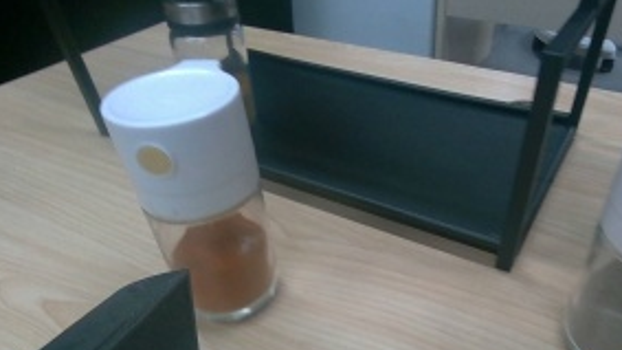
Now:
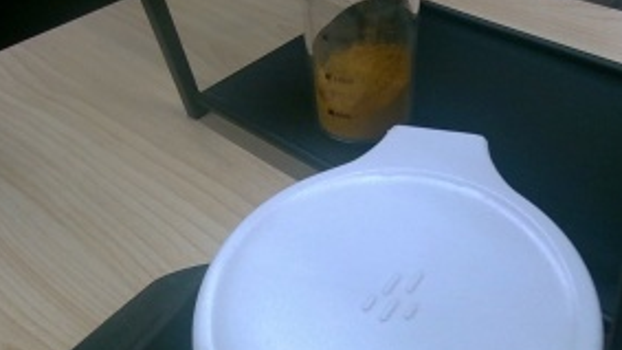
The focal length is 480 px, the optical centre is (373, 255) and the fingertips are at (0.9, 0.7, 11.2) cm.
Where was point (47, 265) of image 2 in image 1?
[0, 222]
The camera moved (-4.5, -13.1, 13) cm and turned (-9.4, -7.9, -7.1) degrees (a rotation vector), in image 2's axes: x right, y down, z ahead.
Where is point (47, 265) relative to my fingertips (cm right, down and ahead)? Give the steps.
Same point in image 1: (0, 222)
Lens distortion: small
Corrected for the turn = (0, 222) rotated by (9.4, 7.9, 7.1) degrees = (98, 108)
Shift in y = 108 − 265 = -157 px
Pixels from centre = 108 − 255 = -147 px
Depth = (focal length × move down − pixels from centre × move ahead) / shift = (480 × (-13.1) − (-147) × 13) / (-157) = (-6288 − (-1911)) / (-157) = -4377 / (-157) = 27.9 cm
Right of the camera ≈ -19.1 cm
Down from the camera ≈ 0.6 cm
From the fingertips = (right, down, depth) − fingertips = (-19.1, 0.6, 27.9) − (0.9, 0.7, 11.2) = (-20.0, -0.1, 16.7) cm
Between the fingers? no
